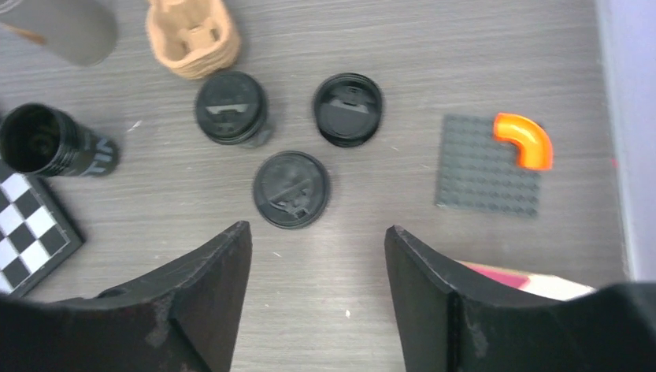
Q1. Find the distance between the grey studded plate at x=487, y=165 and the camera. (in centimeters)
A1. 45.3 centimetres.

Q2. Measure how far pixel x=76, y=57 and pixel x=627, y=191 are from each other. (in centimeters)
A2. 80.7 centimetres.

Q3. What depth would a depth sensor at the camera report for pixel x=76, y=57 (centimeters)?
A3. 51.8 centimetres.

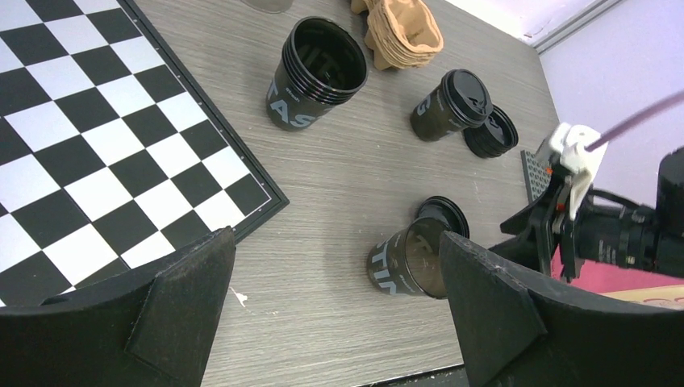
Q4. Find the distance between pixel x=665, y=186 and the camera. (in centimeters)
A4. 25.2 centimetres.

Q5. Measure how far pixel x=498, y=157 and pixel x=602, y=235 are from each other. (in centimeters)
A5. 36.7 centimetres.

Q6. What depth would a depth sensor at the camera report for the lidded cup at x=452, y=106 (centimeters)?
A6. 47.4 centimetres.

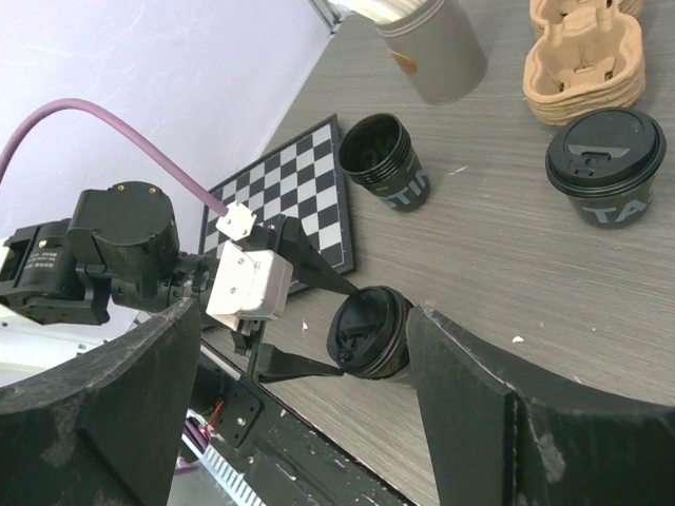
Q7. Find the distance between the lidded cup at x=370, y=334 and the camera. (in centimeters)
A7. 41.8 centimetres.

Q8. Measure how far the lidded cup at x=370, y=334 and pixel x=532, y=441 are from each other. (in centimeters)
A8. 35.2 centimetres.

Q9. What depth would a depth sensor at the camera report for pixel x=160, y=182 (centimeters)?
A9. 84.1 centimetres.

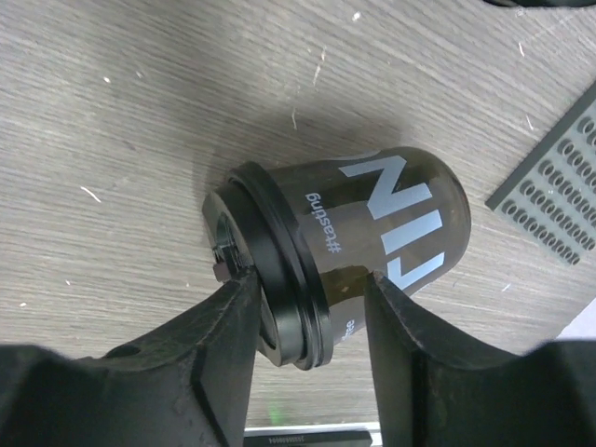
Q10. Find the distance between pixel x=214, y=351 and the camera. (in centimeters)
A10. 8.5 centimetres.

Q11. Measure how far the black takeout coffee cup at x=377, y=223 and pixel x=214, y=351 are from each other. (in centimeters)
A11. 8.8 centimetres.

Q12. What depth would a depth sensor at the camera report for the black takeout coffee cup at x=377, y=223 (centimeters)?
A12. 15.4 centimetres.

